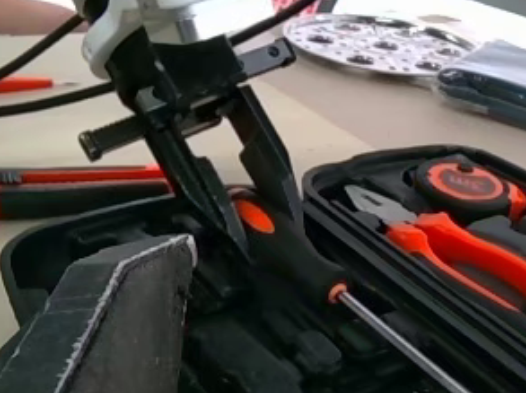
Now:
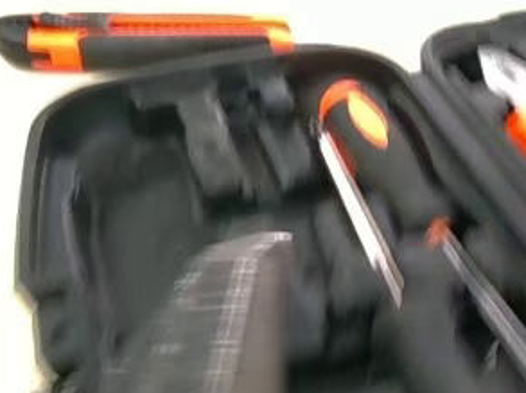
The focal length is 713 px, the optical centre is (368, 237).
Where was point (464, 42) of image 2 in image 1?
[332, 179]
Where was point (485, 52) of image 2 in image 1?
[349, 187]
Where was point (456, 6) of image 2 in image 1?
[307, 155]
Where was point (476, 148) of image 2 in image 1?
[371, 253]
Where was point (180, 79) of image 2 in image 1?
[108, 219]
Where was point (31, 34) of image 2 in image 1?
out of view
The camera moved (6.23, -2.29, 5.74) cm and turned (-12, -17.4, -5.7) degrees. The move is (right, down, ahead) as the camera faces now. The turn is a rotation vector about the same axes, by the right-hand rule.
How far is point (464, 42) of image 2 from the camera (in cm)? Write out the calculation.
In image 1: (332, 179)
Lens distortion: small
With the camera's turn undone = (332, 179) rotated by (12, 17.4, 5.7) degrees = (571, 26)
Disparity in x = 571 - 464 = 107 px
Pixels from centre = 571 - 368 = 203 px
Depth = (focal length * move right - pixels from centre * move ahead) / disparity = (713 * 6.23 - 203 * 5.74) / 107 = (4441.99 - 1165.22) / 107 = 3276.77 / 107 = 30.6 cm
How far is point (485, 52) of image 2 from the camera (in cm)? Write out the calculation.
In image 1: (349, 187)
Lens distortion: small
With the camera's turn undone = (349, 187) rotated by (12, 17.4, 5.7) degrees = (588, 36)
Disparity in x = 588 - 485 = 103 px
Pixels from centre = 588 - 368 = 220 px
Depth = (focal length * move right - pixels from centre * move ahead) / disparity = (713 * 6.23 - 220 * 5.74) / 103 = (4441.99 - 1262.8) / 103 = 3179.19 / 103 = 30.9 cm
